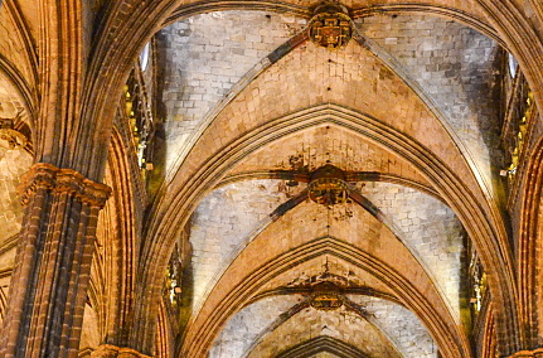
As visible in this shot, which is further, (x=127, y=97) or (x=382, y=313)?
(x=382, y=313)

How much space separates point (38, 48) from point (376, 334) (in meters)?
18.9

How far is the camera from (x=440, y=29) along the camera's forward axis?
21.7 metres

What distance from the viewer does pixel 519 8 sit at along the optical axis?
17.4 metres

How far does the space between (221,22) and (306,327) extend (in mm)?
14210

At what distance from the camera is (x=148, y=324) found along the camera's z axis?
21274 millimetres

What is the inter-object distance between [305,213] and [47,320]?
560 inches

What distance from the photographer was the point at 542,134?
1904 centimetres

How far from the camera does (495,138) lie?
2248 cm

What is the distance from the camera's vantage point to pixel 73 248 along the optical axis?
49.4ft

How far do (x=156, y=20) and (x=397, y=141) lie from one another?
25.1 feet

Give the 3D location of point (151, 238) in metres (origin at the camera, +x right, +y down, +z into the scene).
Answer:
(-2.48, 1.24, 22.10)

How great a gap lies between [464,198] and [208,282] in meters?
8.16

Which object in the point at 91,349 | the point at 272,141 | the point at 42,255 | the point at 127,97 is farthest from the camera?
the point at 91,349

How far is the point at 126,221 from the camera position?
69.6 ft

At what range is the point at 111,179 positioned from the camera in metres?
20.3

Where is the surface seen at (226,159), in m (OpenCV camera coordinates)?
(-1.00, -0.44, 23.49)

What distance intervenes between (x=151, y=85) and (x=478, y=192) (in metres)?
7.28

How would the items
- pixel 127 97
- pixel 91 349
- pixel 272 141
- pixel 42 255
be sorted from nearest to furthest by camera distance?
pixel 42 255
pixel 127 97
pixel 272 141
pixel 91 349

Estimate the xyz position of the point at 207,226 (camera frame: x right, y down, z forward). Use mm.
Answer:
(-1677, 1238, 27811)

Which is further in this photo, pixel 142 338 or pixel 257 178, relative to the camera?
pixel 257 178

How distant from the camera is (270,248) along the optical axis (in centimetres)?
2840

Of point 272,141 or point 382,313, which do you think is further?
point 382,313
